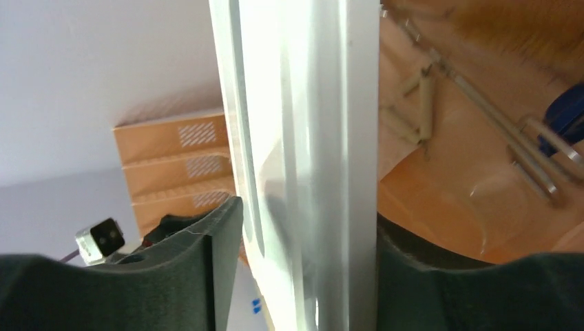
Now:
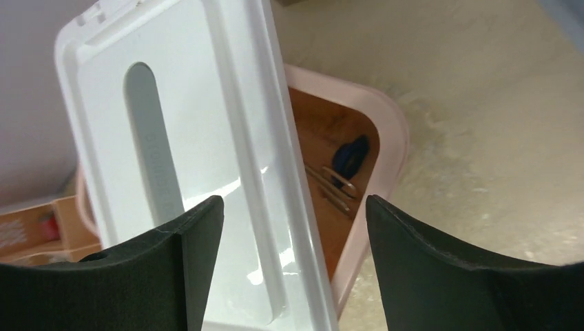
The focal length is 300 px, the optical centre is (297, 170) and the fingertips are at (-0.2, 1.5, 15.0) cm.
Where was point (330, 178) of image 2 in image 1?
[537, 138]
